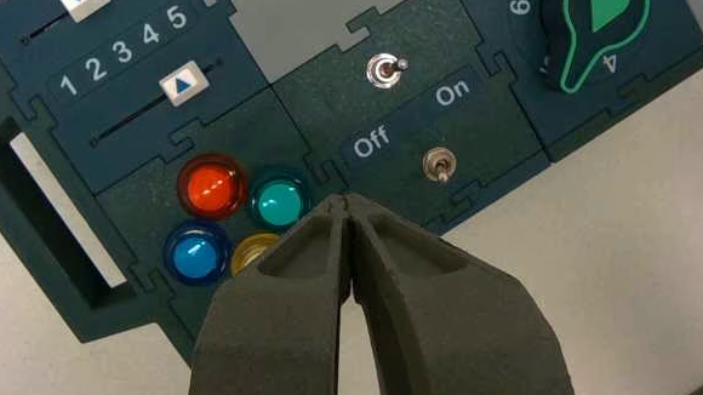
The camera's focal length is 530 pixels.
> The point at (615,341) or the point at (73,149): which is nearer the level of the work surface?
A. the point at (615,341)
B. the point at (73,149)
A
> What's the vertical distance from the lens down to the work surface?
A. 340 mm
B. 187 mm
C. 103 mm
A
